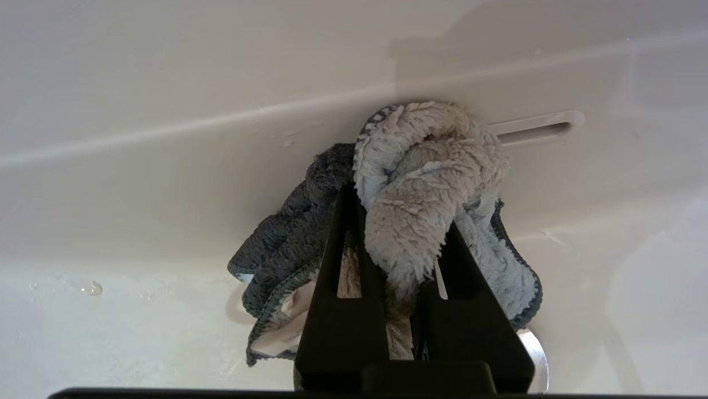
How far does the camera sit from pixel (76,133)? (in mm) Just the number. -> 159
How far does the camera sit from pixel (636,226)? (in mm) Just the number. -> 194
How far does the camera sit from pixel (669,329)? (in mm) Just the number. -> 184
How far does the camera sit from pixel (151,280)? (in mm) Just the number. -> 234
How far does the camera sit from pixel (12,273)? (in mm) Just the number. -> 215
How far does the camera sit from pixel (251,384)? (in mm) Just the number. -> 222
